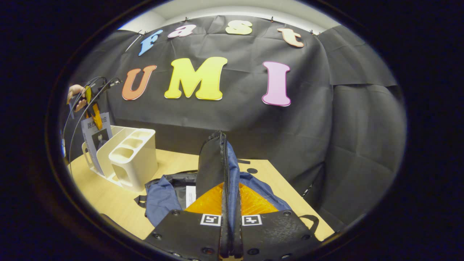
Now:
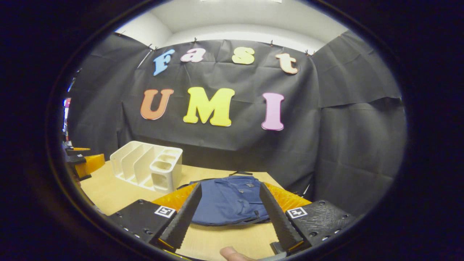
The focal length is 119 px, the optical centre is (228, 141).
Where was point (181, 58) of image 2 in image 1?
[168, 35]
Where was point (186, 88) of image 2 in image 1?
[169, 62]
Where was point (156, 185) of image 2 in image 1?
[122, 180]
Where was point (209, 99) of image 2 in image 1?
[196, 69]
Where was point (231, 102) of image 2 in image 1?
[222, 71]
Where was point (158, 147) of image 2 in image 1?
[130, 130]
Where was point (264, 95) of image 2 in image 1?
[264, 63]
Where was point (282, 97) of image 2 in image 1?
[287, 67]
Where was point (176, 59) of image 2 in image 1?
[163, 37]
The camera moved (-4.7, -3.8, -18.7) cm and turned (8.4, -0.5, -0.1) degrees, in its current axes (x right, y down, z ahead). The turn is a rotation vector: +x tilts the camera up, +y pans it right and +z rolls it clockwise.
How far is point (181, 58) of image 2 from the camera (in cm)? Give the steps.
Same point in image 1: (168, 35)
Lens distortion: too large to triangulate
Estimated depth: about 80.7 cm
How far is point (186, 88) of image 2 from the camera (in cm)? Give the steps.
Same point in image 1: (169, 62)
Lens distortion: too large to triangulate
Estimated depth: about 82.4 cm
